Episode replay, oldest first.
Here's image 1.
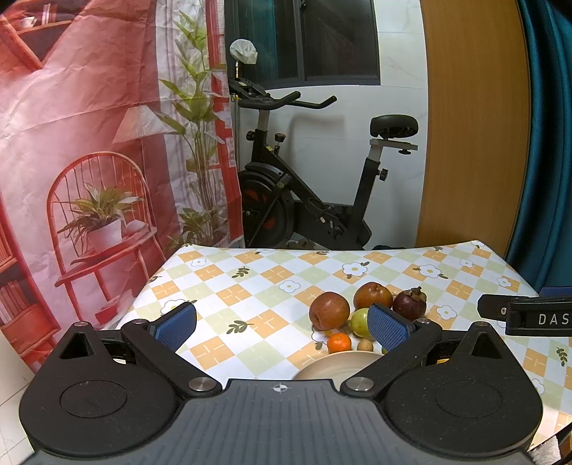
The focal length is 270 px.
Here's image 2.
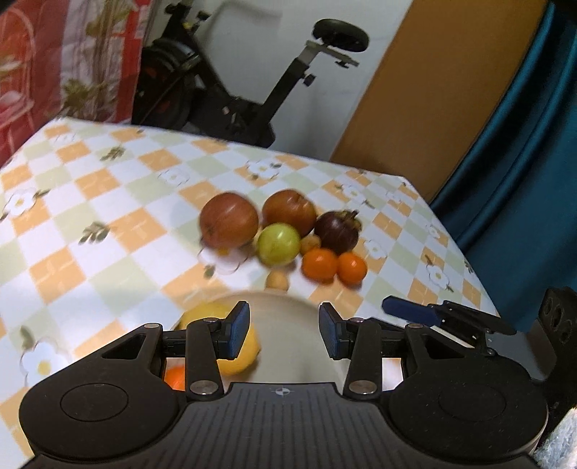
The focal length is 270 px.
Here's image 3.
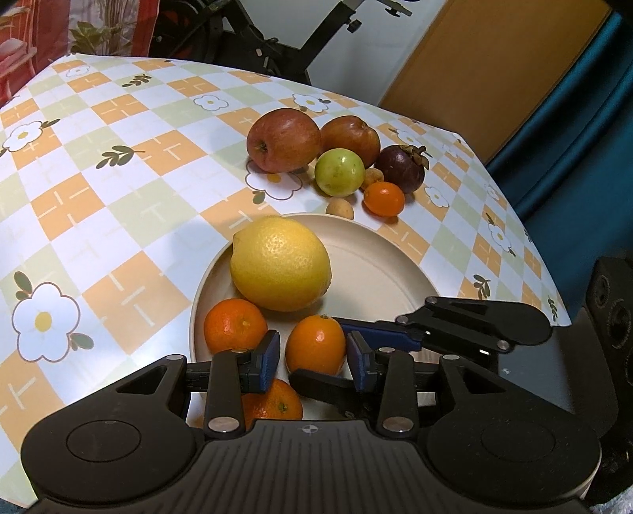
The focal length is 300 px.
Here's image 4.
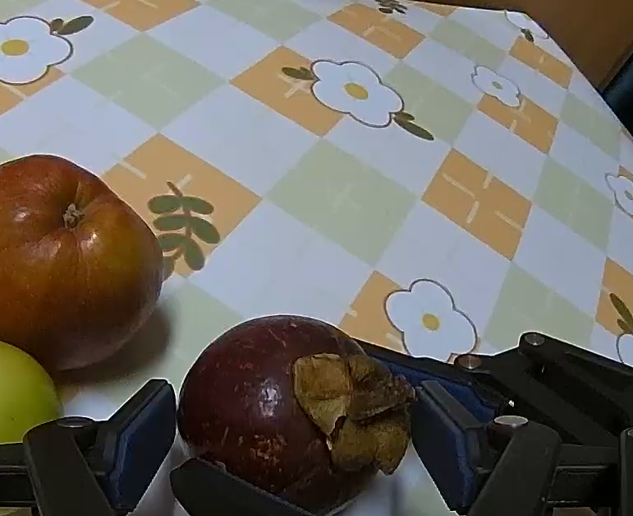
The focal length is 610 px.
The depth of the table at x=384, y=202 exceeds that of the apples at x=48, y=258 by thirteen centimetres.
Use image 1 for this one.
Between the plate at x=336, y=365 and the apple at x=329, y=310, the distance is nine centimetres.
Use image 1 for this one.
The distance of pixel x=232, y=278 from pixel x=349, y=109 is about one hundred twelve centimetres.
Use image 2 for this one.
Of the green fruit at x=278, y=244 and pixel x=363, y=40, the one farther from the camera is pixel x=363, y=40.
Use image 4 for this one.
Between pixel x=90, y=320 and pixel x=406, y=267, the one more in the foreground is pixel x=90, y=320.
